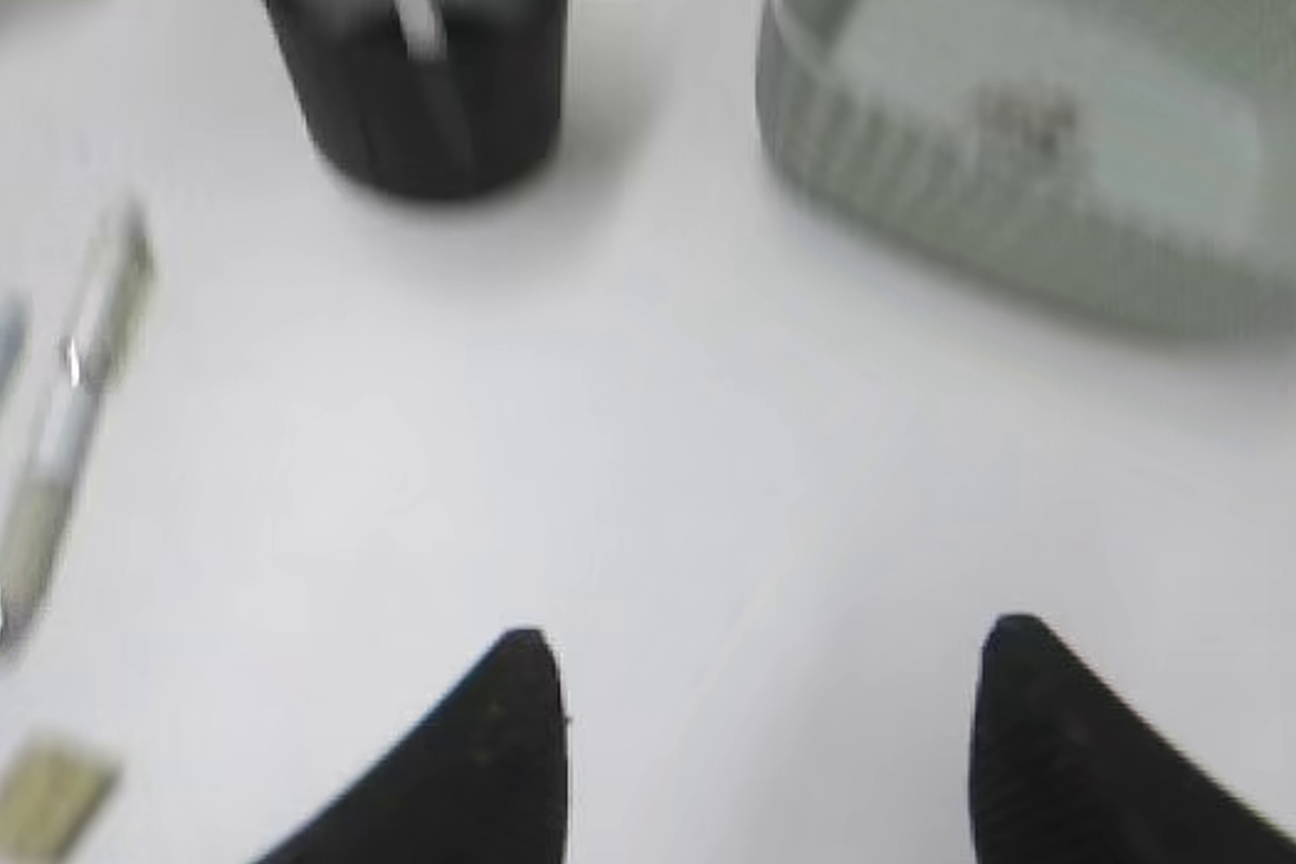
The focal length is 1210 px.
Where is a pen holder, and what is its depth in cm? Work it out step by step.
Position in the image: (418, 124)
Edges: (287, 60), (561, 60)
Apparent size = 561 - 287 = 274 px
True size ~ 7.0 cm
Depth = focal length * true size / apparent size = 1210 * 7.0 / 274 = 30.9 cm
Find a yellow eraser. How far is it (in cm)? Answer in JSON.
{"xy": [55, 786], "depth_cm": 30.3}
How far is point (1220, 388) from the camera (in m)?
0.40
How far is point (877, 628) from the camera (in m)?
0.35
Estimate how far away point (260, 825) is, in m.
0.31
